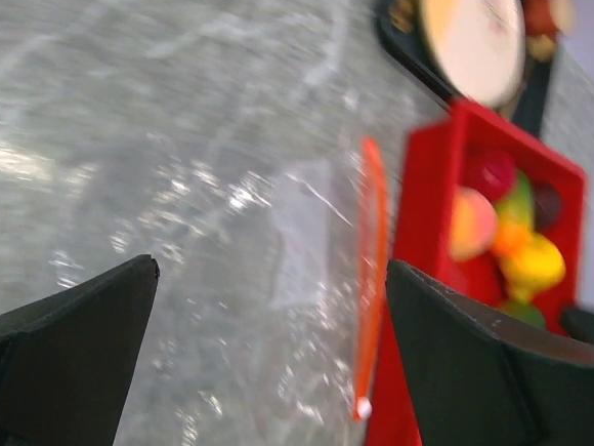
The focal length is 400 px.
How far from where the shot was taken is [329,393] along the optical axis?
39.2 centimetres

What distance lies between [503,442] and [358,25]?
0.416 meters

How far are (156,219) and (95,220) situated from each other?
4.2cm

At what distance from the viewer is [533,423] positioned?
63 mm

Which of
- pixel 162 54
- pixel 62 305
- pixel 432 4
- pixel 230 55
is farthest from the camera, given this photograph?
pixel 432 4

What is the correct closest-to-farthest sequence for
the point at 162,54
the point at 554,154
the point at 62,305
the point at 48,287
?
1. the point at 62,305
2. the point at 48,287
3. the point at 162,54
4. the point at 554,154

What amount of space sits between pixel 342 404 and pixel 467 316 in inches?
13.67

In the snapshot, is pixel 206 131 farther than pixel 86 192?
Yes

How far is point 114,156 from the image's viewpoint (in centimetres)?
27.9

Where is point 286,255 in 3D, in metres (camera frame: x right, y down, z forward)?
(-0.010, 0.029, 0.361)

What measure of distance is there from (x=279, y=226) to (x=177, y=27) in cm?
17.9

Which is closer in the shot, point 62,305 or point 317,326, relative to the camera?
point 62,305

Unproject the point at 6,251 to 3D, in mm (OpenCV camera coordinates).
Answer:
(-181, 18, 243)

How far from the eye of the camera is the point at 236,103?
33.2cm

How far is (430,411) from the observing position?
0.346ft

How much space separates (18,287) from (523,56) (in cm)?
66.6

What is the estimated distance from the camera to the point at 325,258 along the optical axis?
0.387 meters

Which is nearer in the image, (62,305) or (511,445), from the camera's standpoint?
(511,445)

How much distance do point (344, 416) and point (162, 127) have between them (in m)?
0.322

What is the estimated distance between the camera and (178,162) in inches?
12.01

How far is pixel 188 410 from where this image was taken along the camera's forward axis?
31.2 centimetres

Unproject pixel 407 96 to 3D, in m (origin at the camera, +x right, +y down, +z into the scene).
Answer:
(0.124, -0.142, 0.452)

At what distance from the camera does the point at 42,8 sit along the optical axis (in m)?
0.252
